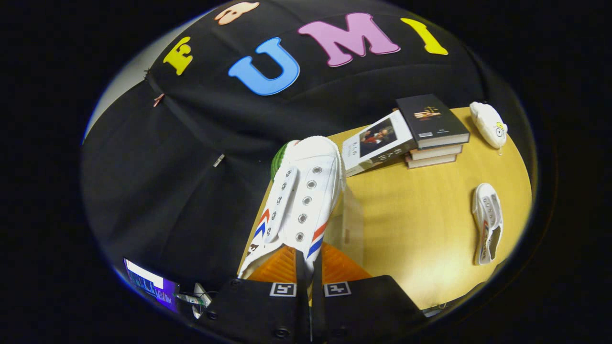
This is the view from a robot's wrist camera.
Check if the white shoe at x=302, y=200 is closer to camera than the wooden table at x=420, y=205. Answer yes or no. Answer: Yes
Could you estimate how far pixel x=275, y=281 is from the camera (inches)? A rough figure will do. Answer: 3 in
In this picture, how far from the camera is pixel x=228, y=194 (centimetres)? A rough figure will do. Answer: 96 cm
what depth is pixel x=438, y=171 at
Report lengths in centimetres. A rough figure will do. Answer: 34 cm
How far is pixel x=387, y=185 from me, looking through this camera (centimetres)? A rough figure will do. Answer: 43 cm
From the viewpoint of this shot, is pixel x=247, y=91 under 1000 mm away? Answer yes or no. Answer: Yes
